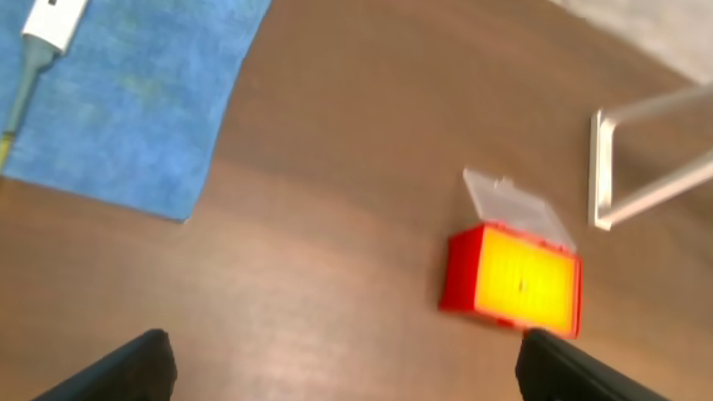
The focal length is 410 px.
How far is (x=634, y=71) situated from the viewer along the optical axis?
2.135 feet

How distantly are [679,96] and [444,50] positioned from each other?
0.266m

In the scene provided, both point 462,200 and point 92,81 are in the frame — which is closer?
point 92,81

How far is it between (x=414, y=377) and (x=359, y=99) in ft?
0.962

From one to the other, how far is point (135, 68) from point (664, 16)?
72.3cm

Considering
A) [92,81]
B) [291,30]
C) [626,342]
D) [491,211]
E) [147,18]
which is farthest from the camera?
[626,342]

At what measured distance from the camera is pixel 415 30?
50.8cm

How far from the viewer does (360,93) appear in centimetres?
45.5

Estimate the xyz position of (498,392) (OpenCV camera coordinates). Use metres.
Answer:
(0.146, 0.198, 0.423)

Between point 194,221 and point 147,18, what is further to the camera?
point 147,18

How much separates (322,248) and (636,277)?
424 millimetres

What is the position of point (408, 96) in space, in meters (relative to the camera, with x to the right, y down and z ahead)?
(0.059, -0.121, 0.478)

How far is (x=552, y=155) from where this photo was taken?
54.0 centimetres

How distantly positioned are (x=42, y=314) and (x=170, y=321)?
0.093 metres

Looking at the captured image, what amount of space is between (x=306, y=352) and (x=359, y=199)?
157 millimetres

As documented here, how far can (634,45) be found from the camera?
667 mm

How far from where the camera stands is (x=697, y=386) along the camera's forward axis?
527mm

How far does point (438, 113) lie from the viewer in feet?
1.600

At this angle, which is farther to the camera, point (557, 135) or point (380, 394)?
point (557, 135)

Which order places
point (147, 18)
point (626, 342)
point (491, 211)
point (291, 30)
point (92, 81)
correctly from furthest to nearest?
point (626, 342) > point (491, 211) > point (291, 30) > point (147, 18) > point (92, 81)

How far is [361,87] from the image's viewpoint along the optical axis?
1.500 feet

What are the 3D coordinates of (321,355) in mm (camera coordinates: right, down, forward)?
(-32, 141, 368)

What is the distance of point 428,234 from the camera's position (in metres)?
0.441
